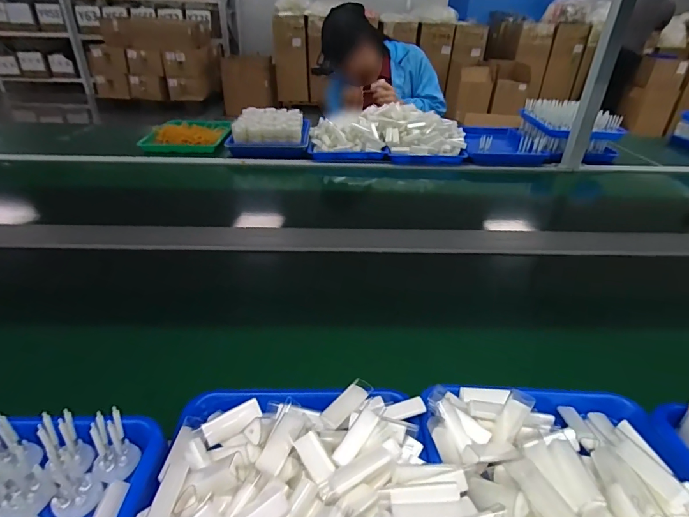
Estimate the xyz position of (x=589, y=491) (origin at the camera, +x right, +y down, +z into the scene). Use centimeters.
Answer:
(19.3, 18.3, 31.5)

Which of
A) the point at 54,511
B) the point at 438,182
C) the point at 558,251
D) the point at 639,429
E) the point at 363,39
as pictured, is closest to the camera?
the point at 54,511

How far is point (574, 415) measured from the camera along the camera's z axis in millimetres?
428

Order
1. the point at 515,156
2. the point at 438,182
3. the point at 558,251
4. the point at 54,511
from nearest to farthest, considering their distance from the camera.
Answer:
the point at 54,511
the point at 558,251
the point at 515,156
the point at 438,182

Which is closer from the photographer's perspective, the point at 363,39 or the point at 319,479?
the point at 319,479

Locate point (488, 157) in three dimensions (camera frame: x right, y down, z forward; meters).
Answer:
(0.416, -0.291, 1.161)

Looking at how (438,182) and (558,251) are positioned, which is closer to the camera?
(558,251)

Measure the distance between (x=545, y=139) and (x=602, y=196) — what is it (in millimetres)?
258

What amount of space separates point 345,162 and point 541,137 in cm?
64.2

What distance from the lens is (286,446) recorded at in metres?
0.364

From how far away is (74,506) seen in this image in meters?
0.335

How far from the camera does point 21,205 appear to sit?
2.129 m

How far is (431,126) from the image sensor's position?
124.8 centimetres

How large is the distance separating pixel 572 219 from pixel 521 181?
0.815 ft

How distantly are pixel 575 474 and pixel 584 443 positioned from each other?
0.086m

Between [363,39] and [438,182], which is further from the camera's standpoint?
[363,39]

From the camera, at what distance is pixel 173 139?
4.130 feet

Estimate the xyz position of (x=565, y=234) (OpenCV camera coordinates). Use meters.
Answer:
(0.623, -0.067, 1.131)

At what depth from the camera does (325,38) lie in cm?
145.5

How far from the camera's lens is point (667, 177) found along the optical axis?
1275mm

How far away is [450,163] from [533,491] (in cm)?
102.2

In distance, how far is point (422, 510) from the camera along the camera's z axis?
0.311 meters

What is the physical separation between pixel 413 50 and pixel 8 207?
209.4 cm
